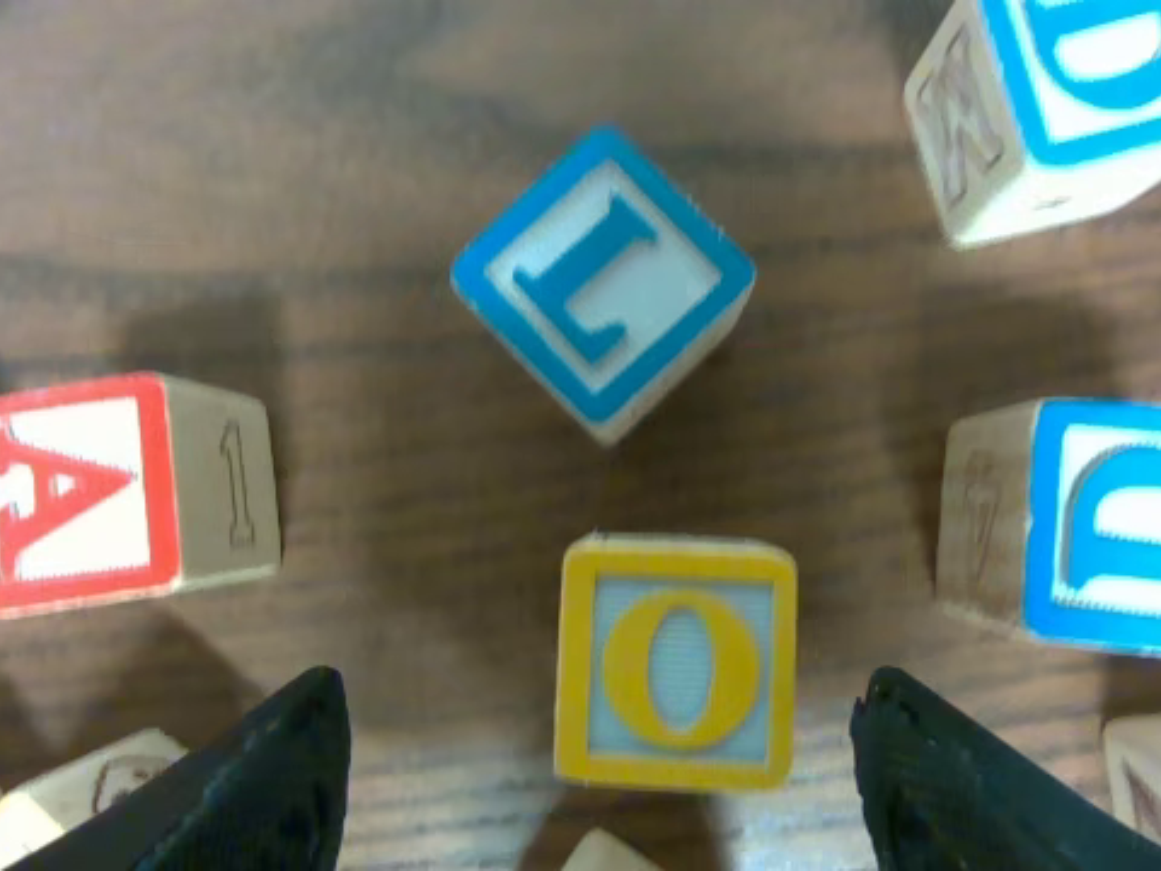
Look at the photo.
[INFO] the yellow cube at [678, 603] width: 1.1 inches
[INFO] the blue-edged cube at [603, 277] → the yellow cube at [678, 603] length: 1.7 inches
